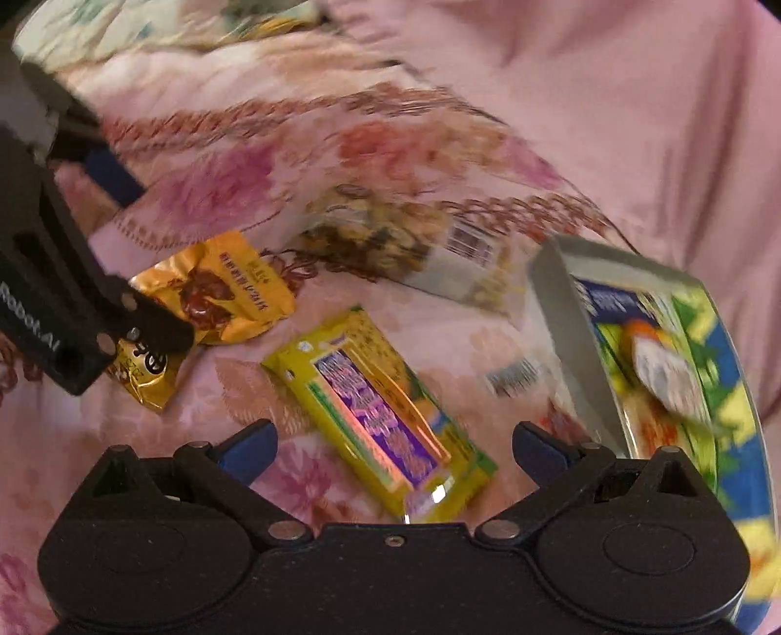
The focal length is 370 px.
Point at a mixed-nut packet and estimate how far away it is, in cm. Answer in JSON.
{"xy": [413, 457], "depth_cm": 15.1}
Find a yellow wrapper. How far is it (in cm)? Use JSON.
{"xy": [218, 285], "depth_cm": 16.6}
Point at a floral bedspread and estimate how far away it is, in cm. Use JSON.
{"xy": [234, 142], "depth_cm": 22.3}
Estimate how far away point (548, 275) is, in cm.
22.6
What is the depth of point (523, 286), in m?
0.21
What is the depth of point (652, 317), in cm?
25.9
